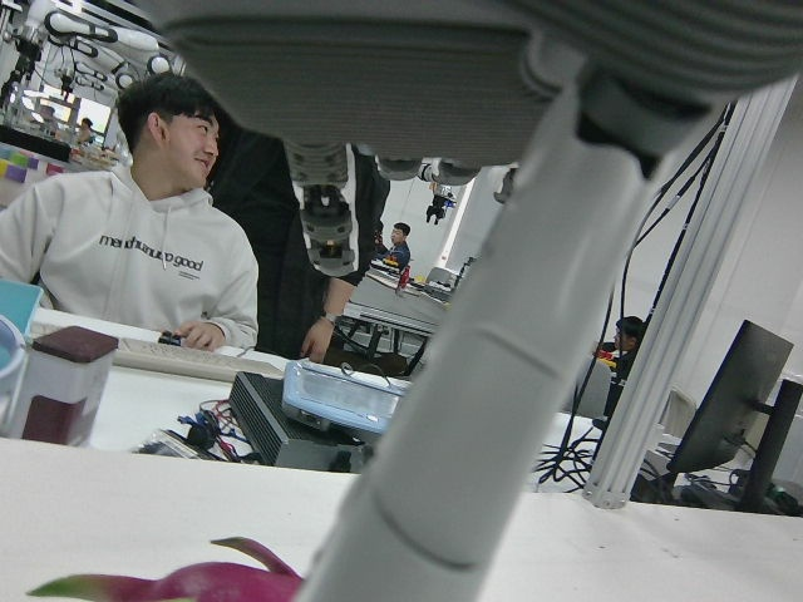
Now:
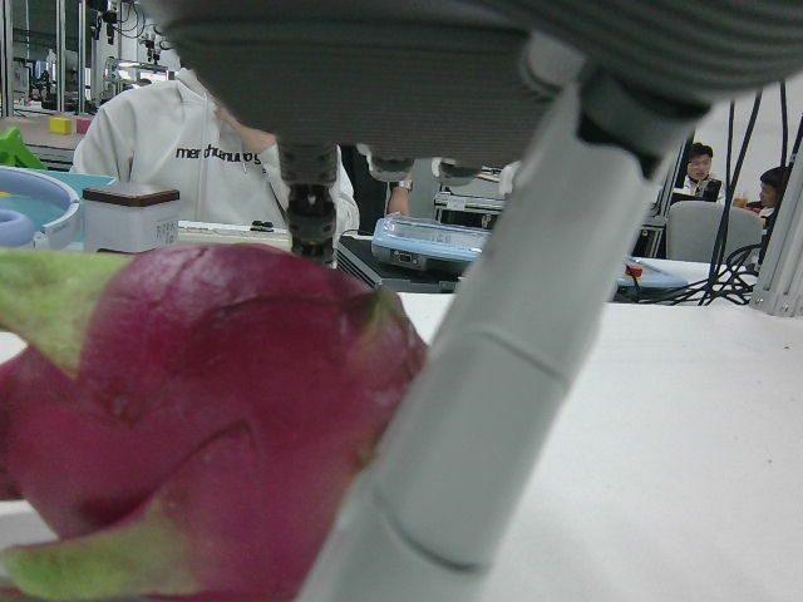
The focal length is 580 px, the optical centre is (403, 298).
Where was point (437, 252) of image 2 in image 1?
[340, 418]
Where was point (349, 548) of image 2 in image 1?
out of view
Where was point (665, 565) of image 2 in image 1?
out of view
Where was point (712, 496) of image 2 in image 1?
out of view
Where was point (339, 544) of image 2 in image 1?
out of view
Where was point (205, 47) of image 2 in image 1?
on the gripper
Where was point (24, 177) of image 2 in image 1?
out of view
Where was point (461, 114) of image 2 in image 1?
on the gripper
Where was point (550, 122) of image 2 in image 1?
on the gripper
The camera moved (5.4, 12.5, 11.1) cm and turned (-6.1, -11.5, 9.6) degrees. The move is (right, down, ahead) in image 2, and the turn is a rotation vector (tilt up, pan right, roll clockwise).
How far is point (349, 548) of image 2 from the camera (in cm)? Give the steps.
Match in image 1: out of view, so can't triangulate
Estimated depth ≈ 6.3 cm
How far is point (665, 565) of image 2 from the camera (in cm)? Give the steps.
Match in image 1: out of view, so can't triangulate
Estimated depth ≈ 22.2 cm
